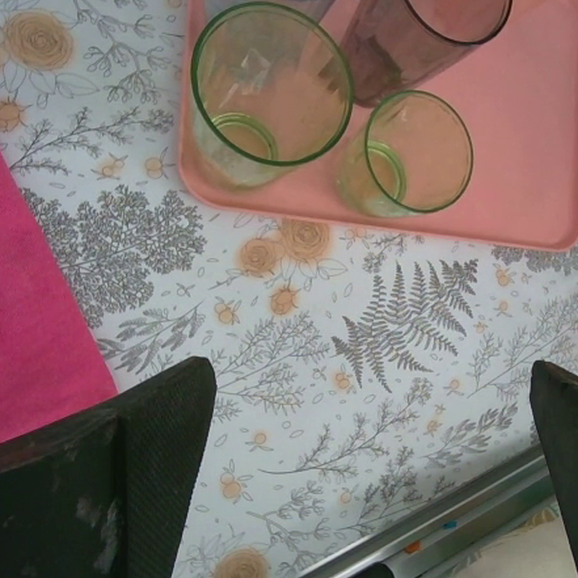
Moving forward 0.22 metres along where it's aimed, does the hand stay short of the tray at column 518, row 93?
Yep.
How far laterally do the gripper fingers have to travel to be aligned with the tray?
Right 0.14 metres.
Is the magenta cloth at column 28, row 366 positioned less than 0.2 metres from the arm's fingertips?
Nope.
